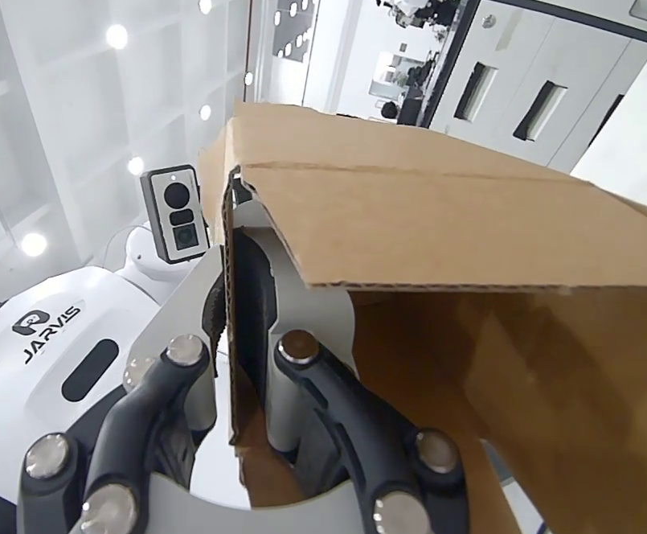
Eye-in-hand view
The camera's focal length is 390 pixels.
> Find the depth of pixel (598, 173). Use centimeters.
52.6
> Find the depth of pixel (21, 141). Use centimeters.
275.8
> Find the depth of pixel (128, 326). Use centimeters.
37.4
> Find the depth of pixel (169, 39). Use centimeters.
418.0
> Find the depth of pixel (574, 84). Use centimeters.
77.3
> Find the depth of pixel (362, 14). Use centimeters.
638.4
